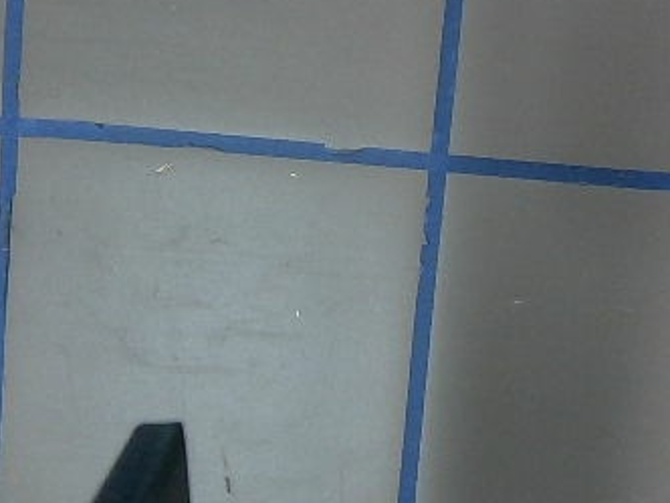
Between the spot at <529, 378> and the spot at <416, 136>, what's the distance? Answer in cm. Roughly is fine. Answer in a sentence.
It's about 15 cm.
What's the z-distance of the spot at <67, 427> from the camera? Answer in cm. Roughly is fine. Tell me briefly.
Depth: 55 cm.
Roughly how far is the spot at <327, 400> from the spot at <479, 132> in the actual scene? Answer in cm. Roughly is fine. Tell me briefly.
Close to 17 cm.
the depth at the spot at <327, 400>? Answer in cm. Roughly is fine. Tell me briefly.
Estimated at 54 cm.
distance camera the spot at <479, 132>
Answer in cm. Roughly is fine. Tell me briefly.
About 51 cm from the camera.
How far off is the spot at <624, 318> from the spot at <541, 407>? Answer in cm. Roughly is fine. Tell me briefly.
Close to 7 cm.
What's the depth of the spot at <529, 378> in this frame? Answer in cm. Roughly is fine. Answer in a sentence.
It's about 52 cm away.
